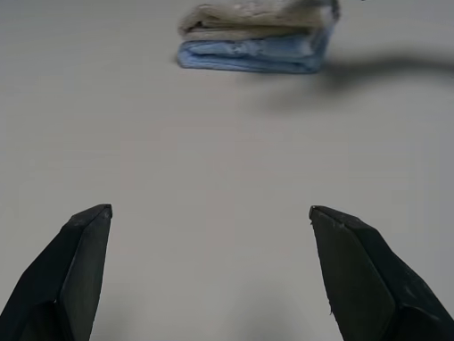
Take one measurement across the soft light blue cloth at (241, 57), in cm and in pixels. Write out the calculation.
Physical size ~ 17.6 cm
Edge pixels: (181, 63), (324, 50)
Size in the image = sqrt((324 - 181)**2 + (63 - 50)**2) = 144 px
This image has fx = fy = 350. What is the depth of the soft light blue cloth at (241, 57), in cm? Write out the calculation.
Depth = focal length * physical size / size in the image = 350 * 17.6 / 144 = 42.8 cm
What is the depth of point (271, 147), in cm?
30.3
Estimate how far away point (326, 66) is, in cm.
41.8
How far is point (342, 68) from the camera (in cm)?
40.9
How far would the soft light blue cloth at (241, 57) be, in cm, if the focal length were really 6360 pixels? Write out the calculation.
Depth = focal length * physical size / size in the image = 6360 * 17.6 / 144 = 777.3 cm
